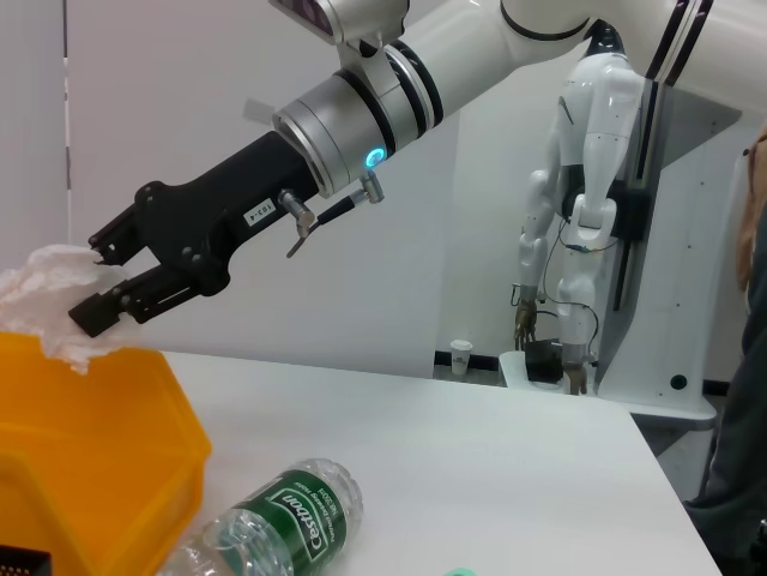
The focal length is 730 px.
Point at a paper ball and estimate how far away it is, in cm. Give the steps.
Location: (42, 301)
Endpoints: (44, 353), (98, 255)
Apparent size = sqrt((98 - 44)**2 + (353 - 255)**2) = 112 px
Real size ~ 6.3 cm
Depth = focal length * real size / apparent size = 730 * 6.3 / 112 = 41.1 cm
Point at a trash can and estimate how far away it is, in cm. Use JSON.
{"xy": [97, 450], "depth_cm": 46.3}
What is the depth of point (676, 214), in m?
1.850
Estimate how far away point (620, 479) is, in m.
0.593
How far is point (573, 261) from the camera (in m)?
1.786
